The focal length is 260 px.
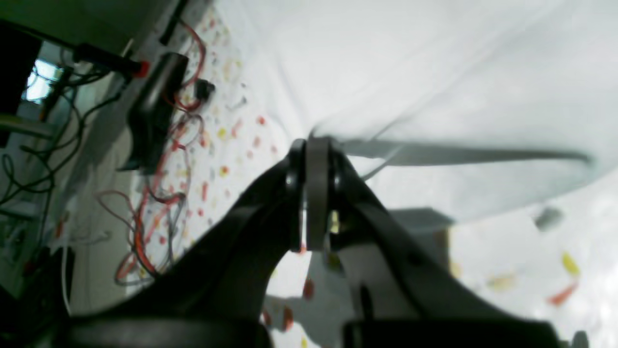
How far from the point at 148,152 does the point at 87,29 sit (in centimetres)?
41.5

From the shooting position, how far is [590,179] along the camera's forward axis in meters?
0.094

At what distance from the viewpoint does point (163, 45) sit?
457mm

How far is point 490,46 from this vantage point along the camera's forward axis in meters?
0.125

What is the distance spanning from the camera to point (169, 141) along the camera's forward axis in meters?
0.348

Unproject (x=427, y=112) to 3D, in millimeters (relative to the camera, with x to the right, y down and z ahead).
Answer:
(60, -34, 139)

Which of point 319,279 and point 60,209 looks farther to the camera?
point 60,209

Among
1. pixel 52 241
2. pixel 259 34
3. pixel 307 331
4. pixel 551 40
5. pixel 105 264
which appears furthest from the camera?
pixel 52 241

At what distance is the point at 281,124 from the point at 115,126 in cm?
49.9

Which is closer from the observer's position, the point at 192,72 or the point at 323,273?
the point at 323,273

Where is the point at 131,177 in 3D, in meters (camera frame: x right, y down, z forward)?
(-0.285, 0.001, 0.406)

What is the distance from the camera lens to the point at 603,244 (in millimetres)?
88

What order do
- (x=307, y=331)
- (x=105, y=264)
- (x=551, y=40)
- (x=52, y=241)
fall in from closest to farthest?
(x=551, y=40) → (x=307, y=331) → (x=105, y=264) → (x=52, y=241)

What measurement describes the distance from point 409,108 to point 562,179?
0.242ft

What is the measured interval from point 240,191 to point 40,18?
0.589m

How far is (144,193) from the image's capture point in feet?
1.176

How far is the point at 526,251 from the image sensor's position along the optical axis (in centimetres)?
10.1

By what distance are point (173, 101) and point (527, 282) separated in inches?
15.82

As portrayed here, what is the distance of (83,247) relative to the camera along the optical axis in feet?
1.551

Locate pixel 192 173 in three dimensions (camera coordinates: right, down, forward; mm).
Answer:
(-134, -4, 291)

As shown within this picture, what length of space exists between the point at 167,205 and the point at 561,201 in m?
0.341

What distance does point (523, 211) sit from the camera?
0.342 feet
